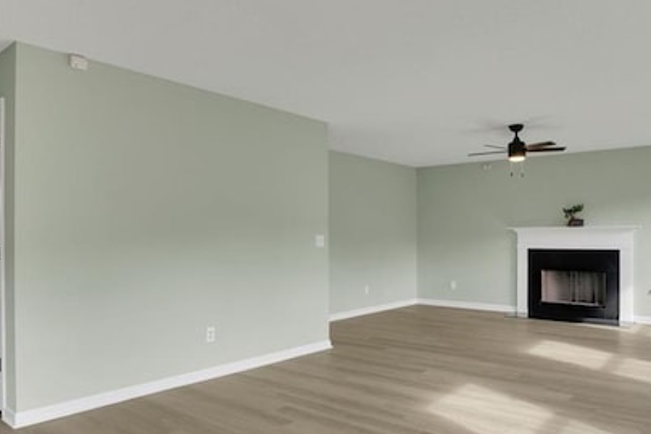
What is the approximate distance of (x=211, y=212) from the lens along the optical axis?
4584mm

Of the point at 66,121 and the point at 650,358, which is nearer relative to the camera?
the point at 66,121

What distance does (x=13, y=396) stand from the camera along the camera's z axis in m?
3.30

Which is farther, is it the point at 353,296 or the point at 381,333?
the point at 353,296

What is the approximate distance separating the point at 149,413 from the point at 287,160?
284 cm

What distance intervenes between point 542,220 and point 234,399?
617 cm

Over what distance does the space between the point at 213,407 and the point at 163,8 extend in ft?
8.87

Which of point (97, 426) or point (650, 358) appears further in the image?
point (650, 358)

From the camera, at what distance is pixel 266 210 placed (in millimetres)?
5110

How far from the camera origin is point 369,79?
4227 millimetres

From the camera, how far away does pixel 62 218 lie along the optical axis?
357cm

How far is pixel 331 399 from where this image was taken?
12.7 ft

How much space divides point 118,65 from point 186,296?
1924mm

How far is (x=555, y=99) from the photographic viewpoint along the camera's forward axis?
4846mm

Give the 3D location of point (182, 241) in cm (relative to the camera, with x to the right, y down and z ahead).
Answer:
(-123, 21, 433)

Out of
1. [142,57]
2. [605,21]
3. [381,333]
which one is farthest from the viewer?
[381,333]

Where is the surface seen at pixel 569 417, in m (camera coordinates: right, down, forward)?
(1.69, 1.39, 3.44)

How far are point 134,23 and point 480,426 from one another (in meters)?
3.37

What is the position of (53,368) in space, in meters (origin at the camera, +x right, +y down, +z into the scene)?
(-1.89, 1.06, 3.46)

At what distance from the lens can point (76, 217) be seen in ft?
12.0

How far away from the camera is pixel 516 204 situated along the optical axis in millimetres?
8432

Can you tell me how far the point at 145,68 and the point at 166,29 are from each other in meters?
0.85

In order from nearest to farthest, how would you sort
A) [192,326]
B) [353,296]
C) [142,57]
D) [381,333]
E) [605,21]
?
1. [605,21]
2. [142,57]
3. [192,326]
4. [381,333]
5. [353,296]
